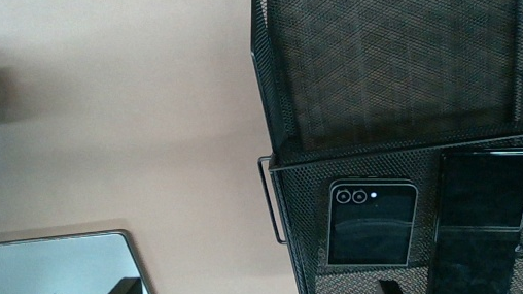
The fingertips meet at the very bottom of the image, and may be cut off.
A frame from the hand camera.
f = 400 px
Say whether I should move up or down, in my camera's view, to point at the black flip phone located at (485, 182). Return JSON. Answer: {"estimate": "up"}
Align with the black flip phone located at (485, 182): left or right? Return JSON. Answer: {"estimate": "right"}
In the direction the gripper is pointing, how far off is the black flip phone located at (485, 182), in mm? Return JSON. Answer: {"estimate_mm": 154}
